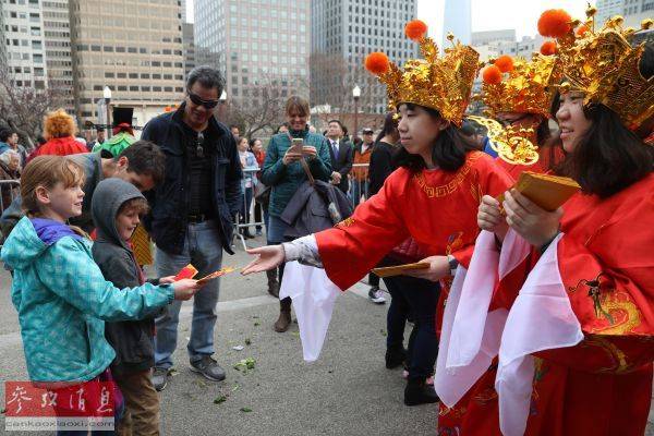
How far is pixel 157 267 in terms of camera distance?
11.8 feet

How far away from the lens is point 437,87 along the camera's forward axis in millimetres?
2459

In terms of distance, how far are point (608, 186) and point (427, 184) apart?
1049 mm

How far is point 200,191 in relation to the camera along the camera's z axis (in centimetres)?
359

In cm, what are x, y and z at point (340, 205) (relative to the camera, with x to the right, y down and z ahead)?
(13, -12, 466)

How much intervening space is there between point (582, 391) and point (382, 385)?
2203 millimetres

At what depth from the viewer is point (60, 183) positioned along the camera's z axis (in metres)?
2.22

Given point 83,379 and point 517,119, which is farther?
point 517,119

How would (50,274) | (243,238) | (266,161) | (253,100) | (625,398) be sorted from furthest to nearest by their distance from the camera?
(253,100) → (243,238) → (266,161) → (50,274) → (625,398)

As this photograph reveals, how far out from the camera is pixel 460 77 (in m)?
2.52

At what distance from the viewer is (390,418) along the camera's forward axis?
320cm

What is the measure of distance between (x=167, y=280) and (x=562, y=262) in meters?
1.77

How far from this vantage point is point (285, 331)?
4.60 m

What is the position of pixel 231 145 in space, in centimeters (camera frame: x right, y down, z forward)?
(-76, -58, 382)

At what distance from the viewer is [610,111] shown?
157 cm

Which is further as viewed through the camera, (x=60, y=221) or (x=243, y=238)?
(x=243, y=238)

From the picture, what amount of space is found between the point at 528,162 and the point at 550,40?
8.19 ft

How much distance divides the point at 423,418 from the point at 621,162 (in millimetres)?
2291

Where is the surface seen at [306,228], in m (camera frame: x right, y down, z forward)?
(-0.19, 0.10, 4.56)

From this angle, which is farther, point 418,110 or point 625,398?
point 418,110

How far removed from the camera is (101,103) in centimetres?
1509

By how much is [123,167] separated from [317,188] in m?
1.96

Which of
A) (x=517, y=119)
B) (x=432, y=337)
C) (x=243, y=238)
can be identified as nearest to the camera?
(x=432, y=337)
